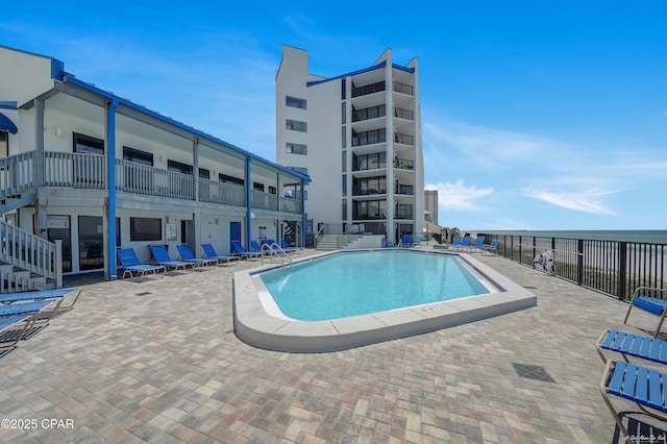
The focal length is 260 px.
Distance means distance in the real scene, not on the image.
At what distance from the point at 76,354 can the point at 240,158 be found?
43.7ft

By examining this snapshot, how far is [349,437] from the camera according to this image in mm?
2145

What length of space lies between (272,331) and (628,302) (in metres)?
7.89

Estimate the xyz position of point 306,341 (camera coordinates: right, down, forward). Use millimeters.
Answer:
(-380, 1705, 3721)

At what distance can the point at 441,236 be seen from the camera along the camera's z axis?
1148 inches

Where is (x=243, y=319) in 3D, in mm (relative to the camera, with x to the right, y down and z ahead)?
(-1535, 1659, 4434)

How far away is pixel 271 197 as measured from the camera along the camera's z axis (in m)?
19.0

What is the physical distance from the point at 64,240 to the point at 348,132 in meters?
24.5

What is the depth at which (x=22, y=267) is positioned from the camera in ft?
22.8

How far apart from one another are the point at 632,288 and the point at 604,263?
2.70 feet

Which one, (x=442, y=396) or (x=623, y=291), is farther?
(x=623, y=291)

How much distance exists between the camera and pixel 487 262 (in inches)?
547

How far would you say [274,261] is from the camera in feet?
46.8

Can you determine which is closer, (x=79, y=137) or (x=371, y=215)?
(x=79, y=137)

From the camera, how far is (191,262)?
11.2 meters

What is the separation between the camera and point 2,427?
2.29 m

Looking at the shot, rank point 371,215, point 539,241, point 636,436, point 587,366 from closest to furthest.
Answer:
point 636,436 → point 587,366 → point 539,241 → point 371,215

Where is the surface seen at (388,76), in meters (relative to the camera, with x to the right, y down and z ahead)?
(5.60, -14.89, 26.67)

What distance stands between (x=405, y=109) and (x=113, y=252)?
28599 millimetres

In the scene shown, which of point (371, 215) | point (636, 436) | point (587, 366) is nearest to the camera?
point (636, 436)

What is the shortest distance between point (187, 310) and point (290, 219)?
15.9 m

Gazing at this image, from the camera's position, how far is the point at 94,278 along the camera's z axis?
29.8 feet

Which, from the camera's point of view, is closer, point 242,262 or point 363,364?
point 363,364
